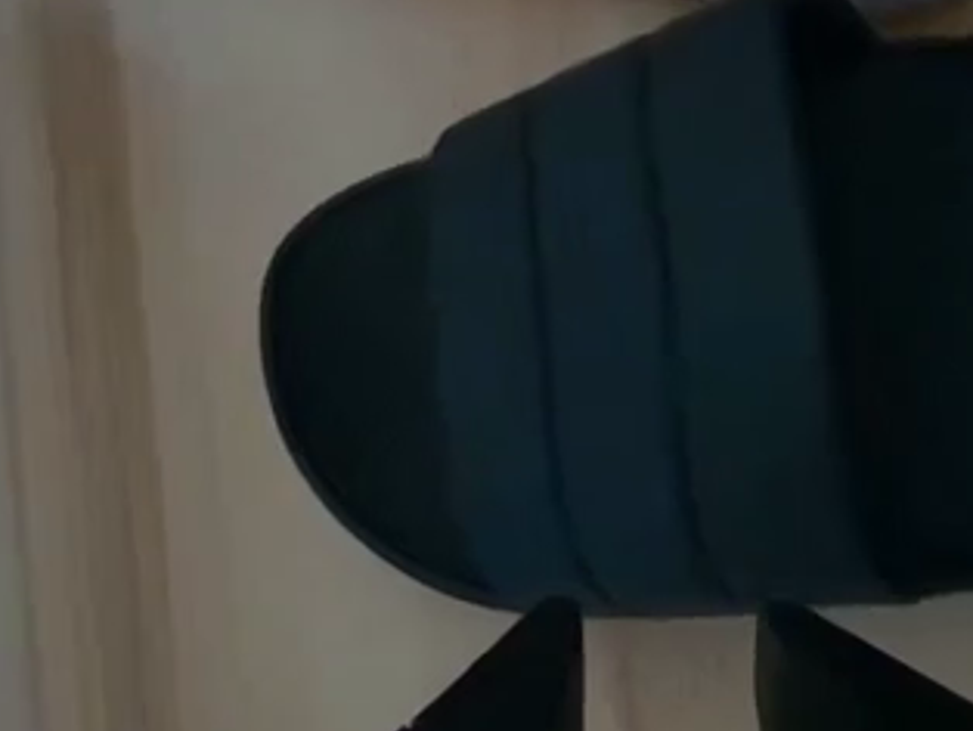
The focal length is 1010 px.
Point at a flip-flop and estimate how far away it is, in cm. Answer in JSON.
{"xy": [822, 317], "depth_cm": 12.7}
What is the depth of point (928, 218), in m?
0.159
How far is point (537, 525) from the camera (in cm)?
15.3
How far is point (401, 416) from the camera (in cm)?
18.9
